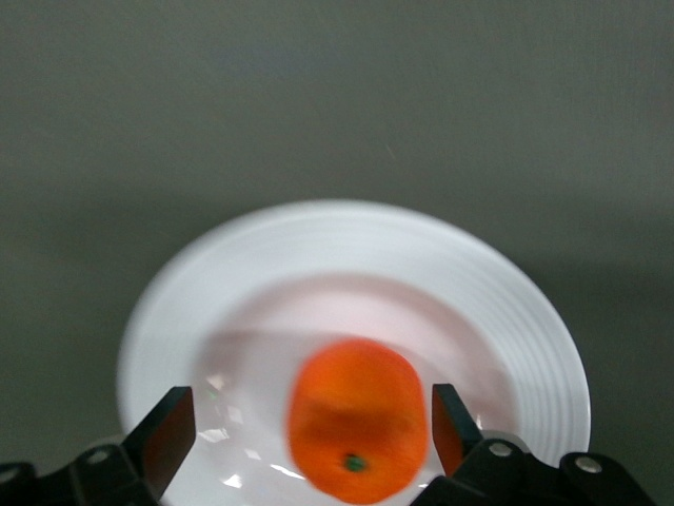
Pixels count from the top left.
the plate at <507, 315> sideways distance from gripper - right by 9 centimetres
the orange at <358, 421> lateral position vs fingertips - right by 2 centimetres
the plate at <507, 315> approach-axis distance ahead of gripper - 2 centimetres
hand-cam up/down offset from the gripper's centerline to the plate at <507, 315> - up by 3 centimetres
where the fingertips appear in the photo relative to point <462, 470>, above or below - above
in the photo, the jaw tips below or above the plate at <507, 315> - below
